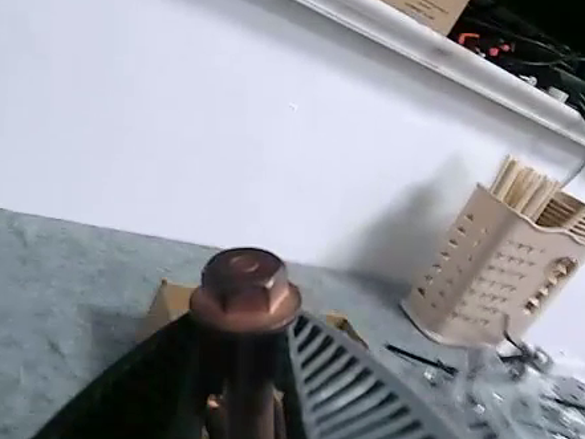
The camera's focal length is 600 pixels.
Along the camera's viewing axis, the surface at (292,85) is 532 mm out.
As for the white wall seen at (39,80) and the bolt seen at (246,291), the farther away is the white wall.
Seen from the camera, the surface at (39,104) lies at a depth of 441 mm.
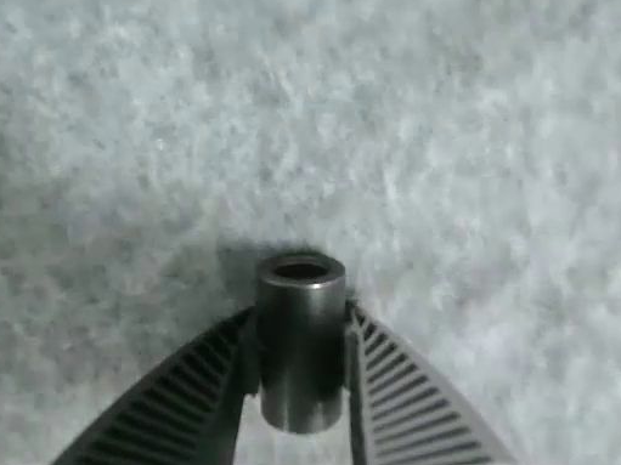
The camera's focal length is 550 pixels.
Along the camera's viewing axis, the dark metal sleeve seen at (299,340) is 106 mm out.
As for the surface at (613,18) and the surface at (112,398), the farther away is the surface at (112,398).
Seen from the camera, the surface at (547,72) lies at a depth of 99 mm.
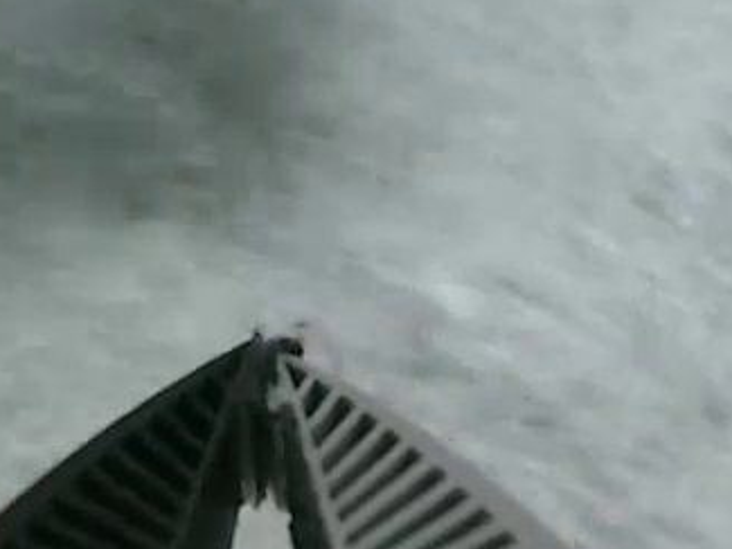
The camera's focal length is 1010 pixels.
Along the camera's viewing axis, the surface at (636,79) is 163 mm out.
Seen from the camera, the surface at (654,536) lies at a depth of 163 mm.
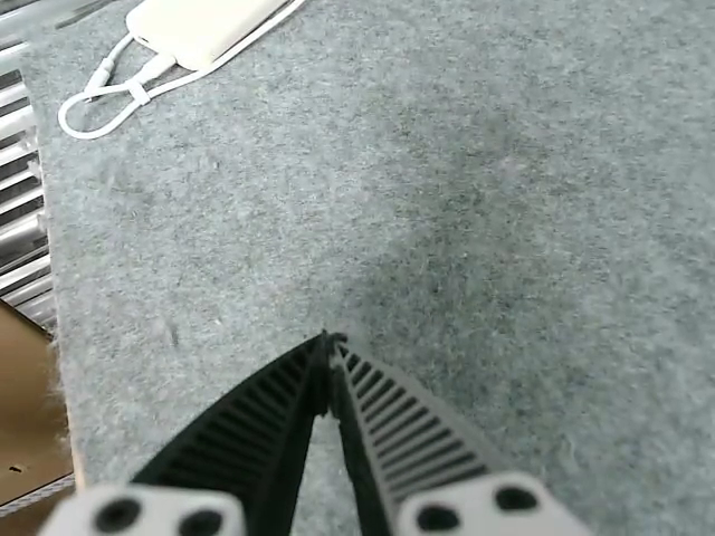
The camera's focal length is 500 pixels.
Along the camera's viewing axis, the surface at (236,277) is 201 mm out.
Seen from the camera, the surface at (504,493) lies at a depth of 78 mm.
